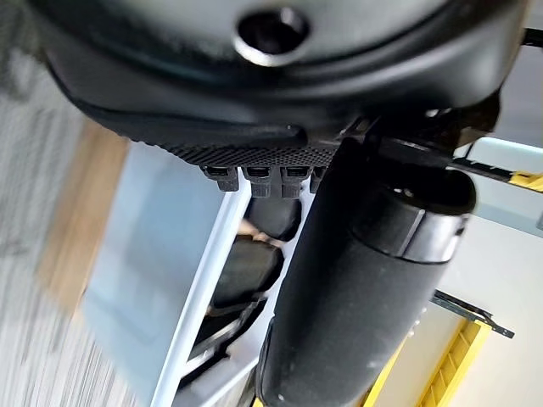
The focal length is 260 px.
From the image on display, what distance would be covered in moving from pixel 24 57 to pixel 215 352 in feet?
1.995

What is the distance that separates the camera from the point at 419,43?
4.2cm

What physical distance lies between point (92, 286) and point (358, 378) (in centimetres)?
53.9

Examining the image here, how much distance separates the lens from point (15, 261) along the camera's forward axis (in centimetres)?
49.2

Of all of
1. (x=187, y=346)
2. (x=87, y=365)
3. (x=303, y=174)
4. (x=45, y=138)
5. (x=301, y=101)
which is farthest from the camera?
(x=87, y=365)

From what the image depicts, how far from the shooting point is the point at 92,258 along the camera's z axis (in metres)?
0.460

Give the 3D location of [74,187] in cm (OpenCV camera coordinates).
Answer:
(-40.1, -5.2, 48.7)

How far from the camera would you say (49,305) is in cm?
58.3

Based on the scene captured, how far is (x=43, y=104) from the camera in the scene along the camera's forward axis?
437 mm

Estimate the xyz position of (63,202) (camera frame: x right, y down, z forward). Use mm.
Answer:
(-432, -25, 497)

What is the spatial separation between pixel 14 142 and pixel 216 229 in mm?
411

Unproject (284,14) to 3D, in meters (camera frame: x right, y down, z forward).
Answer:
(0.000, -0.032, 0.041)

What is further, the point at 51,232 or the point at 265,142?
the point at 51,232

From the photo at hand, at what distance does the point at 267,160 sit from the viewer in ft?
0.311

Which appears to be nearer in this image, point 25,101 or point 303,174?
point 303,174

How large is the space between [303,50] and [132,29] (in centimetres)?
2.9

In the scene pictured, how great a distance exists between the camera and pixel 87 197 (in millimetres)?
473

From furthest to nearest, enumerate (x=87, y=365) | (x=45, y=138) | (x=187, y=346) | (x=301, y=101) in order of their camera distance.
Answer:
(x=87, y=365), (x=45, y=138), (x=187, y=346), (x=301, y=101)

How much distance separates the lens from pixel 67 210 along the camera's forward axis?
492 mm

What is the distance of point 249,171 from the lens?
0.440 feet

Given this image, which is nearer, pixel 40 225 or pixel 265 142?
pixel 265 142

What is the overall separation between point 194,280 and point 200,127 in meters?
0.306

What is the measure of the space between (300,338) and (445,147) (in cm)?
5.4
